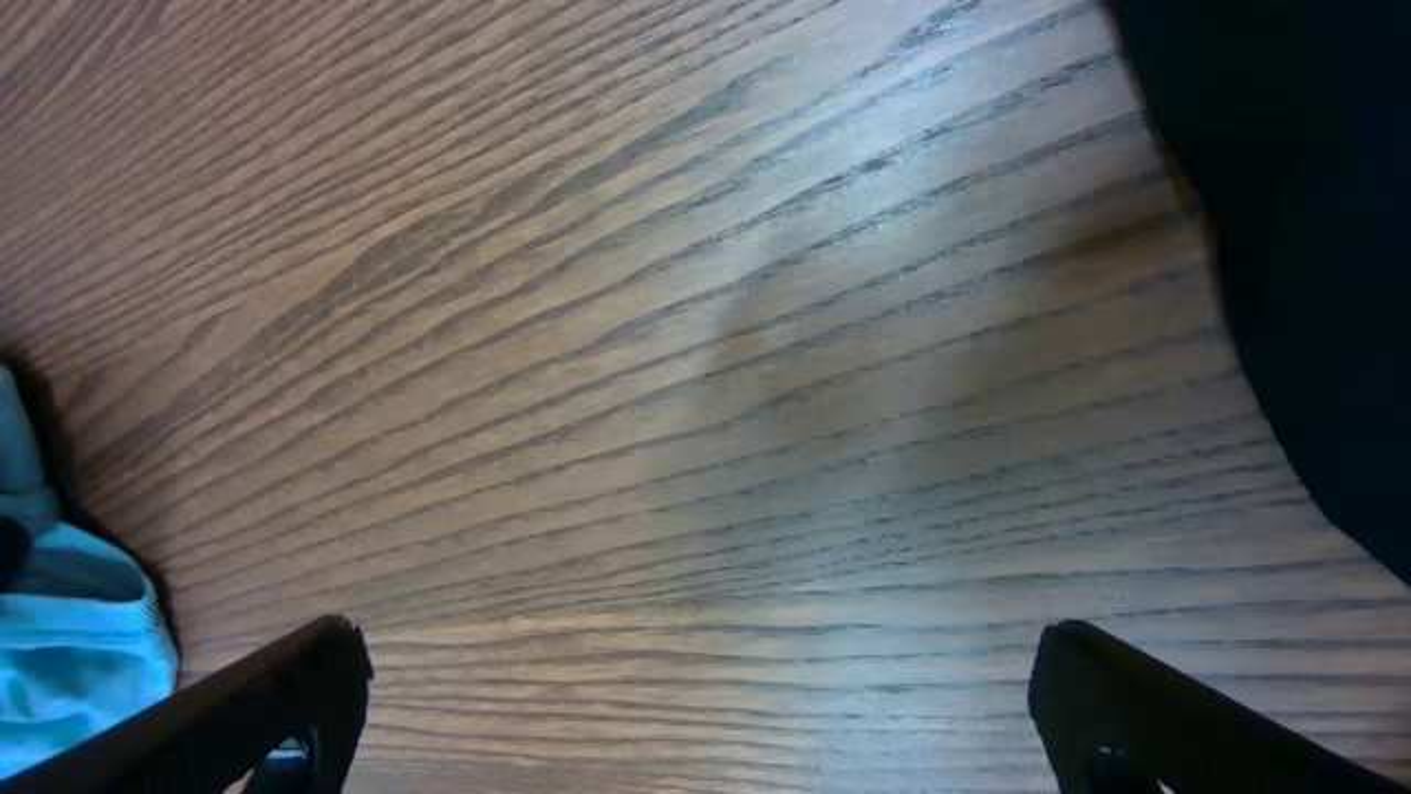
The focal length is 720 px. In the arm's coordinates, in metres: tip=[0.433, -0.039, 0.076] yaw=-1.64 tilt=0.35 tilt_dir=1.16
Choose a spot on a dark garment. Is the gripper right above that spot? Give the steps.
Dark garment: at (1271, 76)
Going straight down, the gripper lands at: (816, 439)
Offset right in the image ~ 0.070 m
Offset up in the image ~ 0.076 m
Image right, in the arm's axes = (cos(yaw), sin(yaw)) = (cos(-1.64), sin(-1.64)) = (-0.069, -0.998)
Image up, in the arm's axes = (-sin(yaw), cos(yaw)) = (0.998, -0.069)
Move = offset right * image right + offset up * image up = 0.070 * (-0.069, -0.998) + 0.076 * (0.998, -0.069) = (0.071, -0.075) m
Target = tip + move = (0.433, -0.039) + (0.071, -0.075) = (0.504, -0.114) m
Distance to move = sqrt(0.071**2 + (-0.075)**2) = 0.103 m
Lined up (within 0.02 m)? 0.103 >= 0.02, so no
